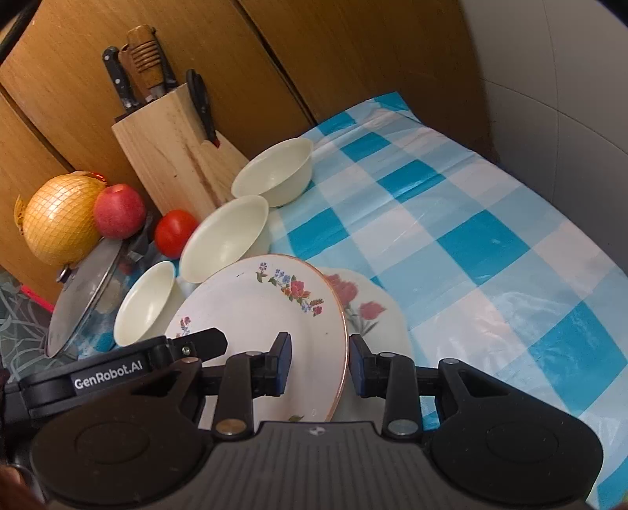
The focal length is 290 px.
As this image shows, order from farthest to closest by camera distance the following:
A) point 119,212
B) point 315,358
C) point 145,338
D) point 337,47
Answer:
point 337,47
point 119,212
point 145,338
point 315,358

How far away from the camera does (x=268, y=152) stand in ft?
1.211

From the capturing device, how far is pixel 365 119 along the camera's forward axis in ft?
1.322

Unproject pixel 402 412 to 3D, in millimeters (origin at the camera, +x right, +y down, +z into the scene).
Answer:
(21, 34, 63)

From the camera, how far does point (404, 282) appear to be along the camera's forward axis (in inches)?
8.15

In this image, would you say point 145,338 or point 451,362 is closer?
point 451,362

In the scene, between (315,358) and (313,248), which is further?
(313,248)

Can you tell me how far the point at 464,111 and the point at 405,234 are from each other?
1.476 ft

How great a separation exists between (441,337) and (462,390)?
109 millimetres

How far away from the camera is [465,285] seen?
0.182m

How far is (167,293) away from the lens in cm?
32.8

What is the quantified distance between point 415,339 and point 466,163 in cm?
18.8

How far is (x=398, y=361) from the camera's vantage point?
0.301 feet

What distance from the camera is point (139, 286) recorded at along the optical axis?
12.84 inches

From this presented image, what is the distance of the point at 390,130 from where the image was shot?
351 mm

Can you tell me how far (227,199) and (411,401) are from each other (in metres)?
0.383

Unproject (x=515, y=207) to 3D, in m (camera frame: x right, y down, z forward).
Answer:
(0.163, -0.054, 0.195)

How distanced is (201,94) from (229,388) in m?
0.369

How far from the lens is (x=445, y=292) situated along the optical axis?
187 mm

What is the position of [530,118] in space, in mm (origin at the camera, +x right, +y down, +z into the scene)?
(401, -291, 382)

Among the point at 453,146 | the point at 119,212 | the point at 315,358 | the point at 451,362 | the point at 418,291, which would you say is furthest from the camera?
the point at 119,212

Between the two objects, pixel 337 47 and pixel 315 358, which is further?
pixel 337 47

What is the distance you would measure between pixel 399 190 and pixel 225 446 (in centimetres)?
26.7
